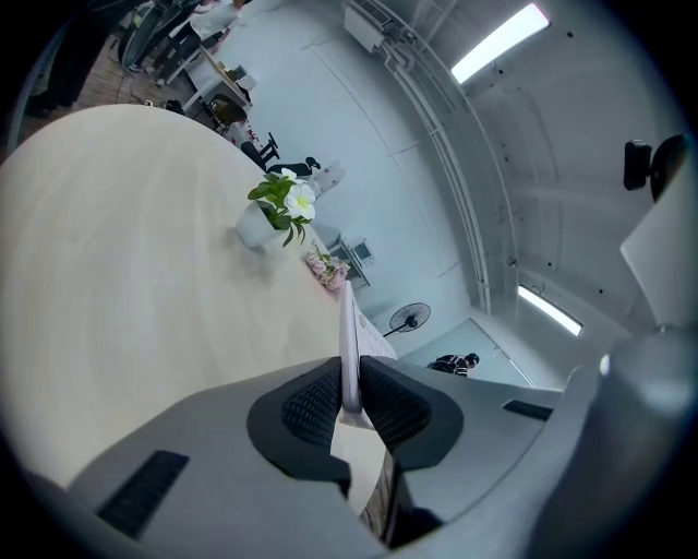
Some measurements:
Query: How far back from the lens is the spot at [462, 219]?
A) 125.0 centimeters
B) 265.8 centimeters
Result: B
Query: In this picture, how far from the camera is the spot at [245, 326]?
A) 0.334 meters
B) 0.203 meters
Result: B
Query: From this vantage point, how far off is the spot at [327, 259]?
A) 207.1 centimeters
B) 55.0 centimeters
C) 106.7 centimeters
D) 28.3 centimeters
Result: B
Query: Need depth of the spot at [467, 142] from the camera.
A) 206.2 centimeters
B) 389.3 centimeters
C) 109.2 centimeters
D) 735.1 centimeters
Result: A
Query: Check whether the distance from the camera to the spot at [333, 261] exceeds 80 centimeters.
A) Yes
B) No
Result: B
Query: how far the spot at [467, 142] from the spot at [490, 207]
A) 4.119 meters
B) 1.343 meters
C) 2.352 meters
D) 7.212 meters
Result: B
